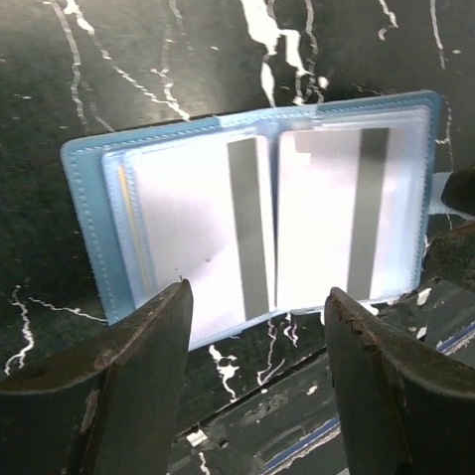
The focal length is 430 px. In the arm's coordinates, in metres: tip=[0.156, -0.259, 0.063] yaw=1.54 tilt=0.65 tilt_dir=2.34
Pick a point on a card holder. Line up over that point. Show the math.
Card holder: pixel (180, 217)
Going straight down, the gripper lands at: (213, 250)
Offset right in the image: about -0.013 m
Offset up in the image: about 0.017 m
Image right, in the arm's axes = (cos(yaw), sin(yaw)) = (cos(1.54), sin(1.54)) = (0.031, 1.000)
Image up, in the arm's axes = (-sin(yaw), cos(yaw)) = (-1.000, 0.031)
Move = offset right * image right + offset up * image up = -0.013 * (0.031, 1.000) + 0.017 * (-1.000, 0.031) = (-0.017, -0.012) m
Goal = tip + move = (0.156, -0.259) + (-0.017, -0.012) = (0.139, -0.271) m
Length of the move = sqrt((-0.017)^2 + (-0.012)^2) = 0.021 m
Lined up to begin with (within 0.02 m)? 0.021 >= 0.02, so no
